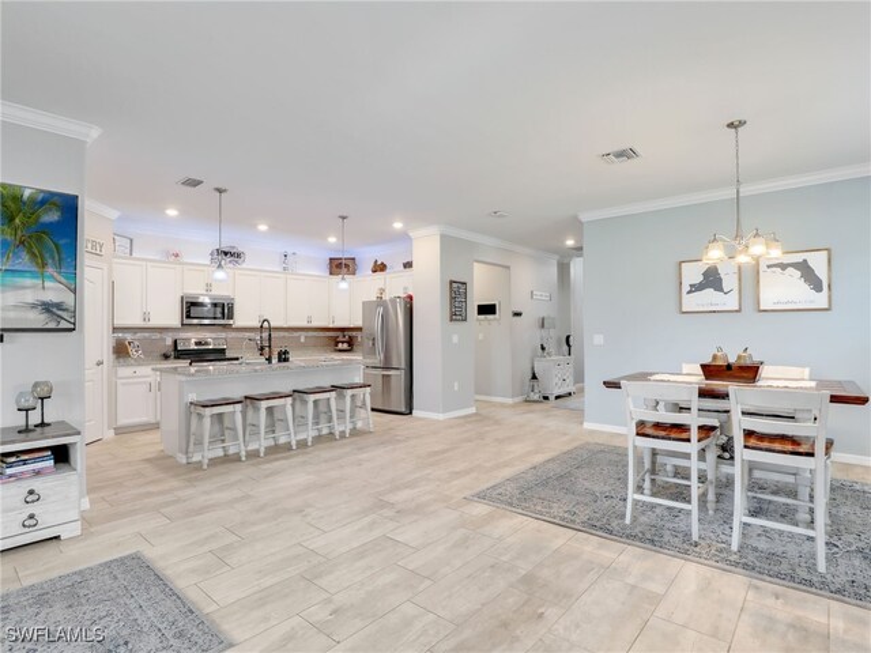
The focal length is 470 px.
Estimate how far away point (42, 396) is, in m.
2.990
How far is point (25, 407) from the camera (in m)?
2.953
